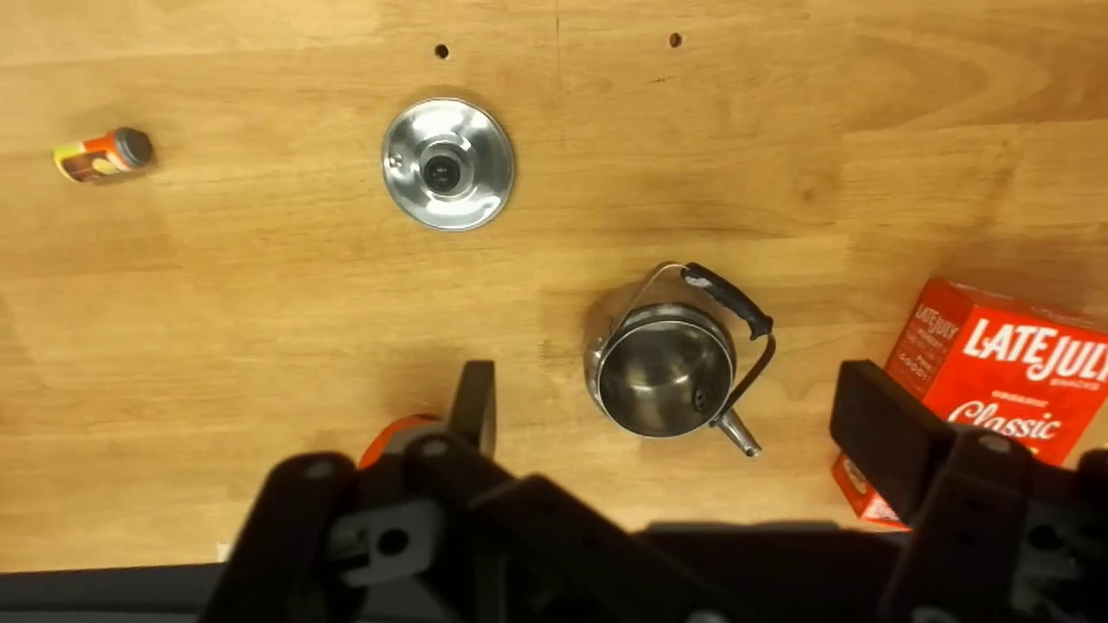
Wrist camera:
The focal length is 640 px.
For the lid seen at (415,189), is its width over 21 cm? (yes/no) No.
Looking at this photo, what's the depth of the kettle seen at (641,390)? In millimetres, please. That's 486 mm.
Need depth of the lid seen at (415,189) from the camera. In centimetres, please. Approximately 46.1 cm.
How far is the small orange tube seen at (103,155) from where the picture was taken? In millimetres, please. 434 mm from the camera.
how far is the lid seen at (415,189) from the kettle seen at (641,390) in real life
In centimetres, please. It comes to 22.5 cm.
